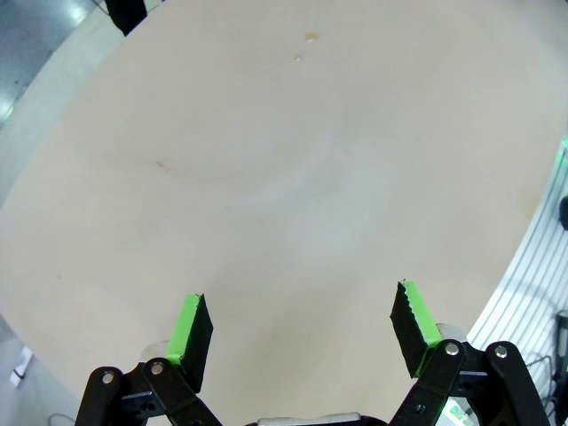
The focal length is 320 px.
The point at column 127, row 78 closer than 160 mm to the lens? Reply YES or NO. NO.
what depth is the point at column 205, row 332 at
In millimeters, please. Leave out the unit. 124
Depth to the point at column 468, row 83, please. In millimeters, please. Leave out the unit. 379
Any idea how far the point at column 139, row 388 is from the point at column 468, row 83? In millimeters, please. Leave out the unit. 492
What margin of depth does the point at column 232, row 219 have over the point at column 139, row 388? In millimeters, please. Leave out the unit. 265
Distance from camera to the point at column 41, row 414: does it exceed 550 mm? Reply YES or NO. YES.
